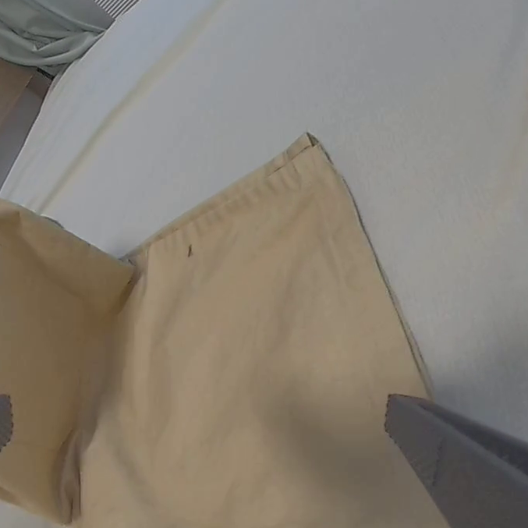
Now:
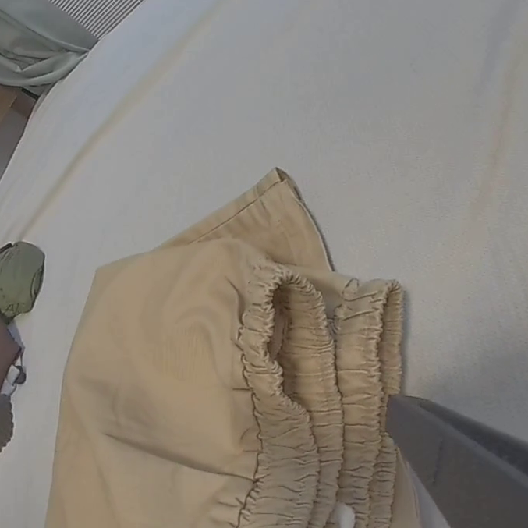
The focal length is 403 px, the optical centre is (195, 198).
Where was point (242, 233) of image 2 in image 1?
[271, 197]
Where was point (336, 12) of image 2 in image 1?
out of view
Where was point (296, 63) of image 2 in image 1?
[320, 34]
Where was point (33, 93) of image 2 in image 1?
[48, 73]
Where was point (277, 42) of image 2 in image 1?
[299, 14]
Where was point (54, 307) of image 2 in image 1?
hidden
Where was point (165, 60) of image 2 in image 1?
[185, 35]
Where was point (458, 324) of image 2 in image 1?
[490, 287]
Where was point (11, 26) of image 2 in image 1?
[27, 5]
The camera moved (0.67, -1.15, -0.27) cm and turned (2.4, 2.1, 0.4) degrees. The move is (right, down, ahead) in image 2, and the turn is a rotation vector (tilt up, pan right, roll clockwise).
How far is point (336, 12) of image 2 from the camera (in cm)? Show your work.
Match in image 1: out of view, so can't triangulate
Depth ≈ 35.5 cm
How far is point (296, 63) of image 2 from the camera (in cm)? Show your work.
Match in image 1: (320, 34)
Lens distortion: too large to triangulate
Depth ≈ 35.8 cm
